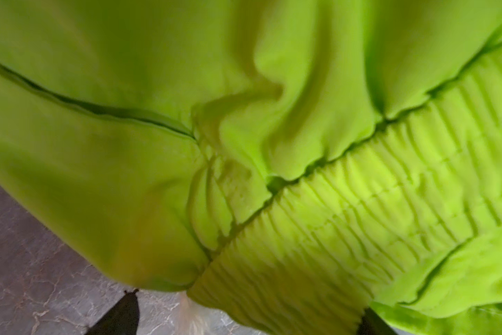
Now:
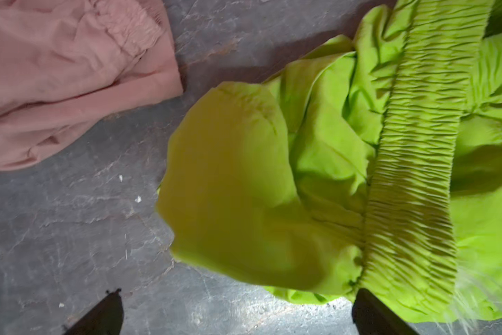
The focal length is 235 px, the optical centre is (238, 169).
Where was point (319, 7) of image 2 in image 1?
out of view
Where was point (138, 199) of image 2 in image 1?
out of view
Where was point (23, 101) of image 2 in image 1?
out of view
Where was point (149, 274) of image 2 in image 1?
out of view
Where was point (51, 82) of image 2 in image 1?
out of view
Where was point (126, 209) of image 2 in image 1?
out of view
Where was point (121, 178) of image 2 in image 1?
out of view
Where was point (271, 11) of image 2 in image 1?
out of view
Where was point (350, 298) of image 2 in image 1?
moved
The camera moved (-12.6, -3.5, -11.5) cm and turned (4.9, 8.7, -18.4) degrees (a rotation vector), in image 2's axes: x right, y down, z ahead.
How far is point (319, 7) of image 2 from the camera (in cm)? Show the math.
In image 1: out of view, so can't triangulate
Depth ~ 25.2 cm
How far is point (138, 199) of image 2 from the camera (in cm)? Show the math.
In image 1: out of view, so can't triangulate
Depth ~ 25.4 cm
